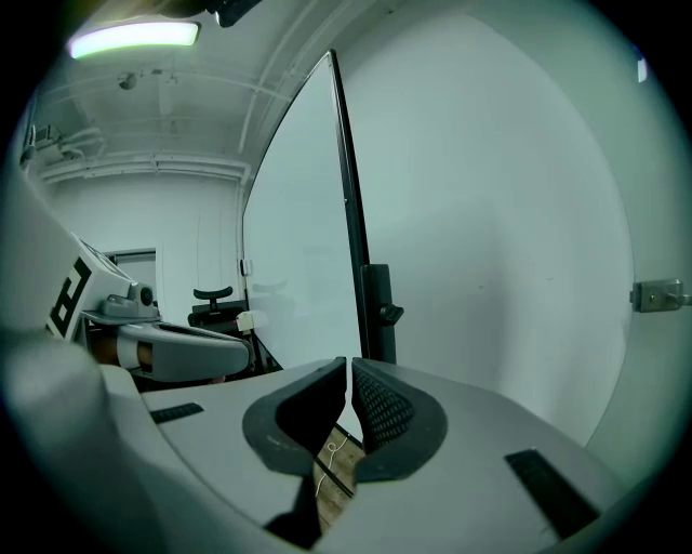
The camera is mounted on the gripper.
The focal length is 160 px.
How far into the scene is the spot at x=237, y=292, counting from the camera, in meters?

Approximately 2.16 meters.

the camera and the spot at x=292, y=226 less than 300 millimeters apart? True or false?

false

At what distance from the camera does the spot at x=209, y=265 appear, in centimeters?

The depth is 195 centimeters.

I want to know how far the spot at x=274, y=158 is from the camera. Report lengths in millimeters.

The camera is 469 millimeters from the spot at x=274, y=158.

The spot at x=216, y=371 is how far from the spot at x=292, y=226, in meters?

About 0.32 meters, straight-line.

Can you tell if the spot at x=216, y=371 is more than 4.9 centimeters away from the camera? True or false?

true

